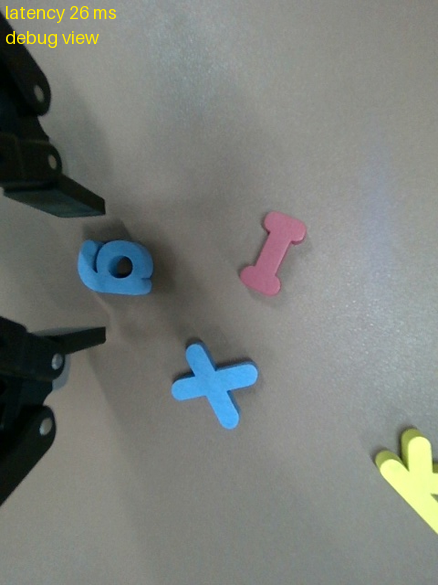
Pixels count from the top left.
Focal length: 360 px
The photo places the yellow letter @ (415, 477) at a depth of 12.8 centimeters.
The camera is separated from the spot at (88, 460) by 16.6 centimeters.
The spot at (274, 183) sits 14.4 centimeters from the camera.
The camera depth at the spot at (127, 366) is 16.0 centimeters.
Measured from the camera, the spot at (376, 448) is 13.7 centimeters away.
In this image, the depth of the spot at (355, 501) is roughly 14.0 centimeters.
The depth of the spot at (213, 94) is 14.9 centimeters.
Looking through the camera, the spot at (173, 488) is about 15.7 centimeters away.
